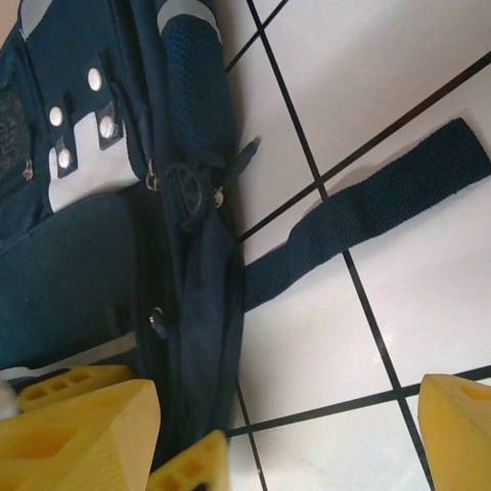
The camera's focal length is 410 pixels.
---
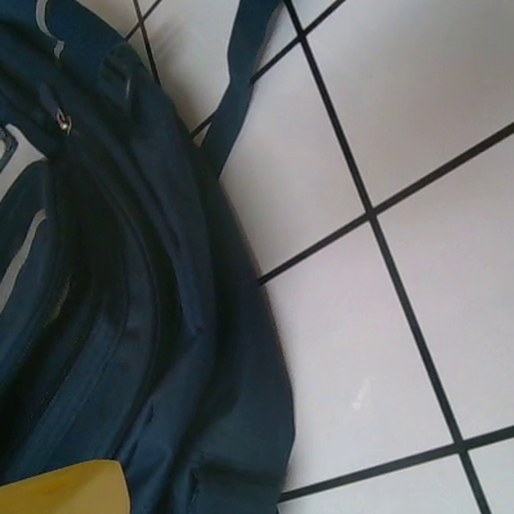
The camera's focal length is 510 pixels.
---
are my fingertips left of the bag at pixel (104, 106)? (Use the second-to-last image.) no
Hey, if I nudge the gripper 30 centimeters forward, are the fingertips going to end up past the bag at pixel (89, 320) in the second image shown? yes
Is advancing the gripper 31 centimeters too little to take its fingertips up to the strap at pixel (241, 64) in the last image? no
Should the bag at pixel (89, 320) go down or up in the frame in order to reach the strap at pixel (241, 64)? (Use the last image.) up
